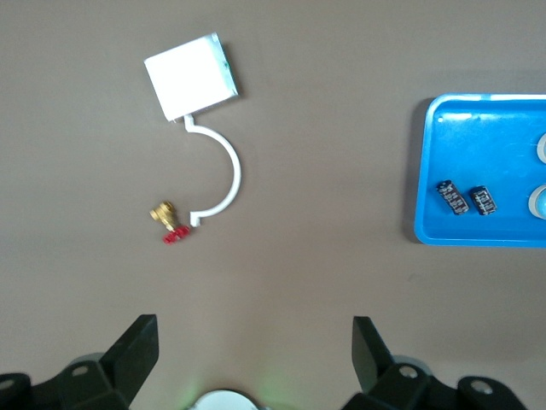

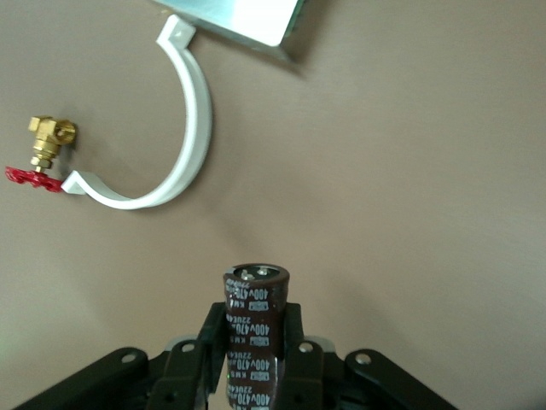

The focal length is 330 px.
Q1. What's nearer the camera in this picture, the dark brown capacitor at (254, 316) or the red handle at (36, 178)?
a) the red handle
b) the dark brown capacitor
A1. b) the dark brown capacitor

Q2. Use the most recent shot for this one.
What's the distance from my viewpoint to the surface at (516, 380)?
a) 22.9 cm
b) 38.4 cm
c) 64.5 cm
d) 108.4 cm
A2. a) 22.9 cm

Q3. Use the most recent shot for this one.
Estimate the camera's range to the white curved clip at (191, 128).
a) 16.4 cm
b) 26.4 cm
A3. b) 26.4 cm

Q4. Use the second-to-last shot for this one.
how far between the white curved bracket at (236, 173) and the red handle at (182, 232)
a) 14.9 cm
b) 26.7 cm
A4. a) 14.9 cm

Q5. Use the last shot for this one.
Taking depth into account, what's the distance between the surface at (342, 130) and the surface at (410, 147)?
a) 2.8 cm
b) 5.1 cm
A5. b) 5.1 cm

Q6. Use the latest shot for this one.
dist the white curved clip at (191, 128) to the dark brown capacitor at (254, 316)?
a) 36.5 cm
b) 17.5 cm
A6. b) 17.5 cm

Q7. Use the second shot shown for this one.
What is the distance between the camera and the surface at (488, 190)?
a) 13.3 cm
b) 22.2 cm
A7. b) 22.2 cm

